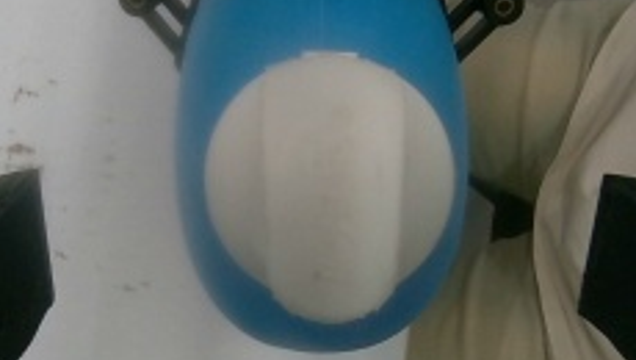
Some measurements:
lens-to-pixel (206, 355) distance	0.35 m
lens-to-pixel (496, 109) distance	0.50 m
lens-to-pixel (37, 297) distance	0.09 m
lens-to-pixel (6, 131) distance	0.34 m
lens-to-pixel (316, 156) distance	0.08 m
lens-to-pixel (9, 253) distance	0.08 m
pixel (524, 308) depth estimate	0.48 m
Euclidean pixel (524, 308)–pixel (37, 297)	0.45 m
